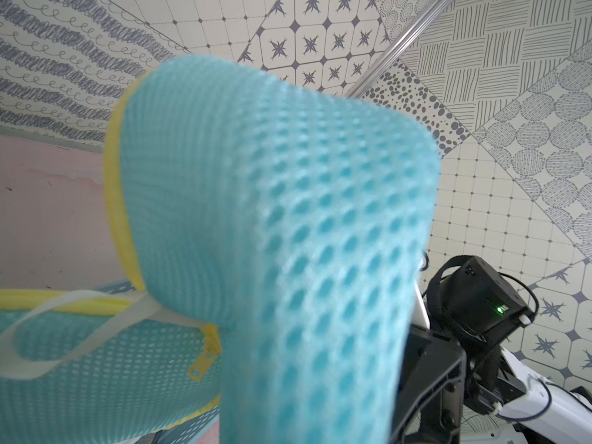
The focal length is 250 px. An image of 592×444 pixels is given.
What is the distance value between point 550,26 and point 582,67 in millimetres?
116

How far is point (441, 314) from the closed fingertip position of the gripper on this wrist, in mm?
209

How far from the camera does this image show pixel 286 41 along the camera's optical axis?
569 mm

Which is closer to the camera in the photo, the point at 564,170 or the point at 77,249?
the point at 77,249

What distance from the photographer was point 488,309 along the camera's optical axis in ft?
0.73

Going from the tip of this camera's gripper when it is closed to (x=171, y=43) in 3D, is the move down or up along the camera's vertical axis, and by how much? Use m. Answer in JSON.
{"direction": "up", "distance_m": 0.358}

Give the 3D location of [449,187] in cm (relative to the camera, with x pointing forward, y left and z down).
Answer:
(65.4, -41.8, -8.7)

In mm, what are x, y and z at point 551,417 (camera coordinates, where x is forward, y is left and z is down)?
(273, -291, 208)

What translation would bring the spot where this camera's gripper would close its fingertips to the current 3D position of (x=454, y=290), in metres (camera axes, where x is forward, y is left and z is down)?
(0.147, -0.154, 0.016)

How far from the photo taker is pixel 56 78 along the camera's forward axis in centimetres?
43.5

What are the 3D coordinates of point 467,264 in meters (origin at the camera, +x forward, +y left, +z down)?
(0.246, -0.175, 0.041)

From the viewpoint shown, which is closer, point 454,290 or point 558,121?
point 454,290

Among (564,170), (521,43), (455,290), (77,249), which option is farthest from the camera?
(521,43)

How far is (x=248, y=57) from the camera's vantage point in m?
0.56

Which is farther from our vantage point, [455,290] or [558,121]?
[558,121]

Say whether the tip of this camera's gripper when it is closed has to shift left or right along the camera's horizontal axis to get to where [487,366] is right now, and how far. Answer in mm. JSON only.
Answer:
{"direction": "right", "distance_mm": 189}

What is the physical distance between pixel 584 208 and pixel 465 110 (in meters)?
0.33

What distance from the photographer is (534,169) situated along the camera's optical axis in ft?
1.80

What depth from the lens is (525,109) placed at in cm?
55.7

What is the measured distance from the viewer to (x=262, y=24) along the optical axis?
1.692 feet

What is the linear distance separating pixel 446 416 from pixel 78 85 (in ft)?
2.18

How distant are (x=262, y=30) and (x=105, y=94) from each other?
0.33m

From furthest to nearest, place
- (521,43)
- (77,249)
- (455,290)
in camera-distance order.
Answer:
(521,43) > (77,249) > (455,290)

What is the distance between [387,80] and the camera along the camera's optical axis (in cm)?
75.7

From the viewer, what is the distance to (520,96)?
0.56 meters

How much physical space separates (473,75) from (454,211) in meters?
0.33

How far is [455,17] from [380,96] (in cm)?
25.3
